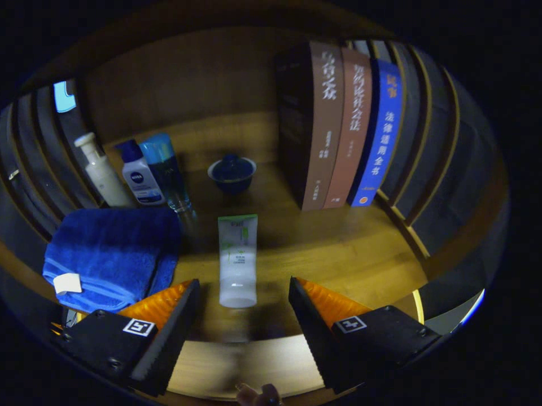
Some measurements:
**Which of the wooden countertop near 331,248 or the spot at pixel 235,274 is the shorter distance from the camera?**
the spot at pixel 235,274

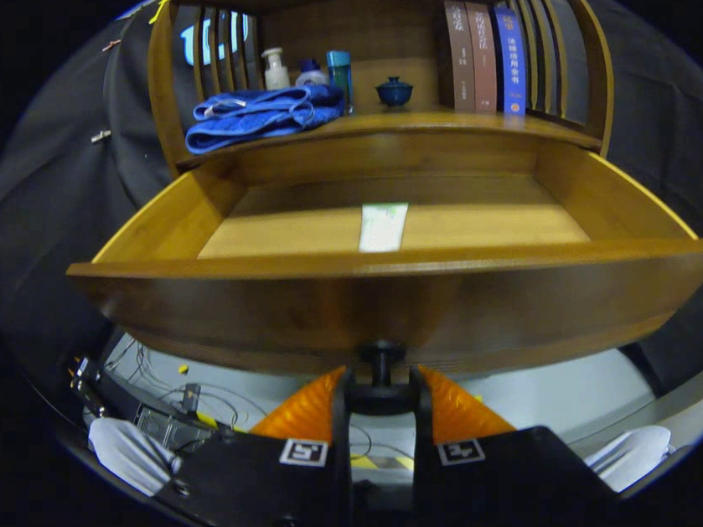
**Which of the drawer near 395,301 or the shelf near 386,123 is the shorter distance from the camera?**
the drawer

